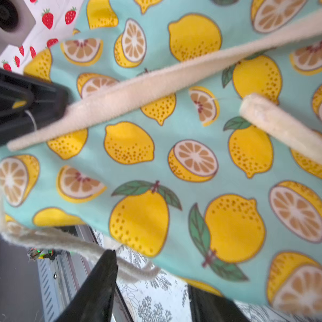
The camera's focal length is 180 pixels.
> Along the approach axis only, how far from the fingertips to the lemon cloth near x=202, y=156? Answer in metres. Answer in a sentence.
The gripper's remaining advance to be level with the lemon cloth near x=202, y=156 is 0.012 m.
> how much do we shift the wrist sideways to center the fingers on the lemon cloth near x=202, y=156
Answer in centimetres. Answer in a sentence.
The sideways correction needed to align the end effector with the lemon cloth near x=202, y=156 is 2.3 cm right.
